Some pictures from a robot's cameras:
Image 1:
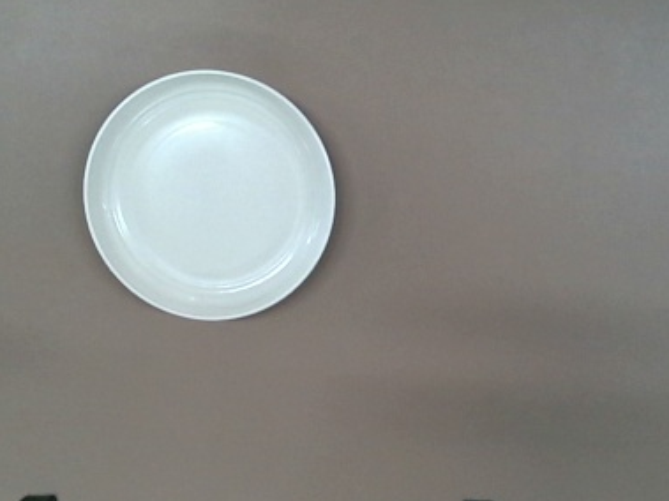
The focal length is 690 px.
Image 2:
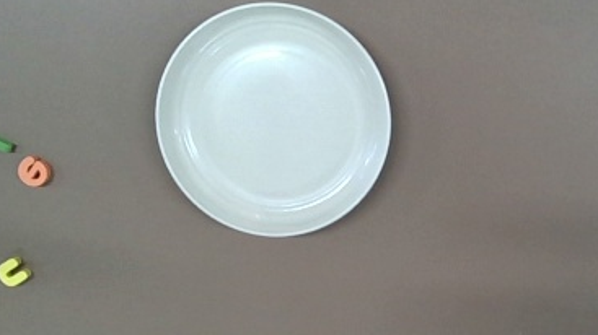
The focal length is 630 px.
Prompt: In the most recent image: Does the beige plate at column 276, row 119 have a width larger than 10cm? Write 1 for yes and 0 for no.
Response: 1

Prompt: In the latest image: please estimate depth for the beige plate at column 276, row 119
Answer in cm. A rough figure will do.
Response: 55cm or so.

